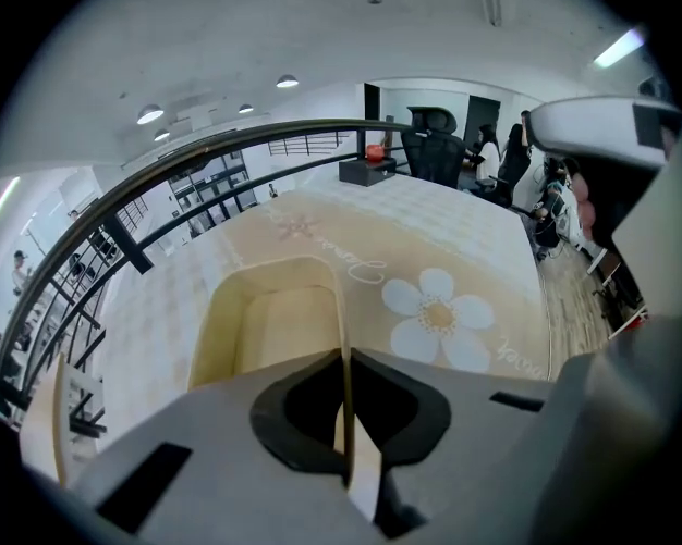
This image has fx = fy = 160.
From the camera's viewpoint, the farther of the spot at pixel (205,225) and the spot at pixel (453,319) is the spot at pixel (205,225).
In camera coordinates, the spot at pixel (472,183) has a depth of 1.619m.
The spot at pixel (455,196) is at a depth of 0.528m.
